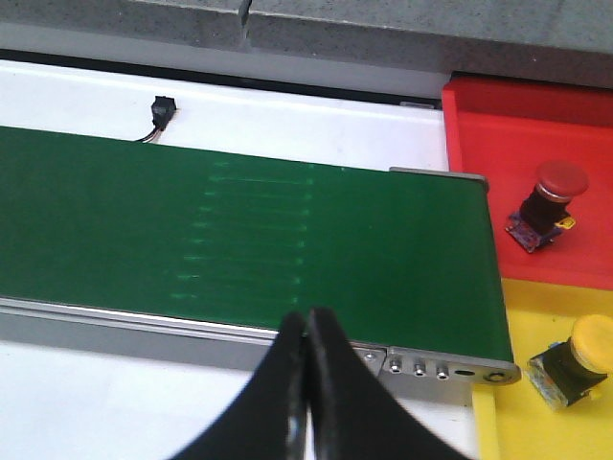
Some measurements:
Does the yellow tray located at (x=518, y=426) have to shift right or left so it's in the horizontal middle of the photo? left
Which lateral direction should the end effector move to get clear of the yellow button located at (x=592, y=330)? left
Which way in the image, up or down, should the robot move the yellow button located at (x=592, y=330) to put it at the yellow tray located at (x=518, y=426)? down
If the gripper moves 0.3 meters straight forward, do its fingertips overshoot the position level with the red button located at (x=560, y=177)? Yep
